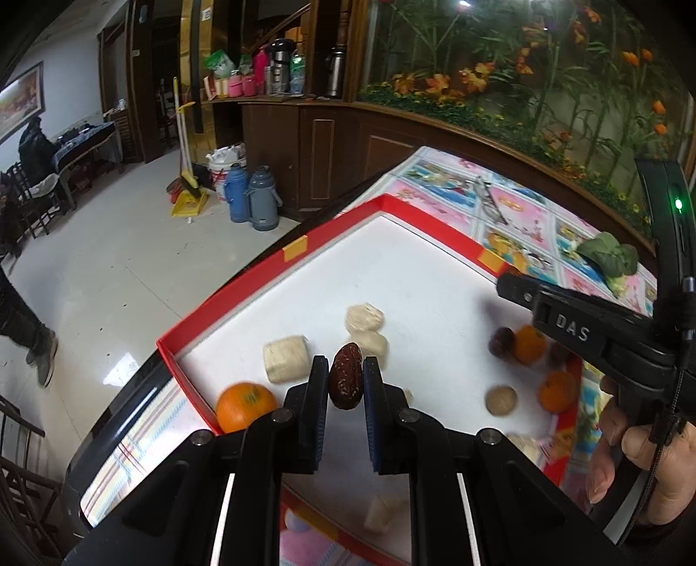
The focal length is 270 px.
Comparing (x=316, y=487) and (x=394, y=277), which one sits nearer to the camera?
(x=316, y=487)

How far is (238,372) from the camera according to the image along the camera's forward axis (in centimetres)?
15.2

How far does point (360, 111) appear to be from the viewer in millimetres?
1041

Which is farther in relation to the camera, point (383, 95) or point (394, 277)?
point (383, 95)

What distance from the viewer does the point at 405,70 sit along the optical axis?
0.883 meters

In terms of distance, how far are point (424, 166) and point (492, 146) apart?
0.750m

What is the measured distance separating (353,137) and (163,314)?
1.238 meters

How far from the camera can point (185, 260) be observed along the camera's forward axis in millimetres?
1260

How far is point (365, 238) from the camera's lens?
0.832 feet

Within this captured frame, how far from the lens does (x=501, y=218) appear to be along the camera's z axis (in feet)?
1.141

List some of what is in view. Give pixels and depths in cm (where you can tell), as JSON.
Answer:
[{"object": "wrinkled dark red dried date", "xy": [345, 377], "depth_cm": 11.5}, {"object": "round tan walnut", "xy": [502, 400], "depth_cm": 14.1}, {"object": "white floor", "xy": [239, 265]}, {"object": "tiled floor", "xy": [131, 278], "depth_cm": 113.4}, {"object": "dark wooden cabinet", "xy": [322, 143], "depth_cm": 118.7}, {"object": "round orange tangerine", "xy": [246, 406], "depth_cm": 11.2}]

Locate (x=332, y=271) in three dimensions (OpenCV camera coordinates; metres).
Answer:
(-0.010, -0.019, 0.218)

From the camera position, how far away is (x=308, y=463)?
2.51 inches

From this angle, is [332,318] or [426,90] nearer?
[332,318]

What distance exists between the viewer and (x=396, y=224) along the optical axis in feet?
0.906

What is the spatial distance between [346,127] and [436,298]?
123.8cm

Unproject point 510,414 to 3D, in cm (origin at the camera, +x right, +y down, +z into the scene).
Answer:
(11.8, 8.5, 15.0)

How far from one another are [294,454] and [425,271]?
0.200 m
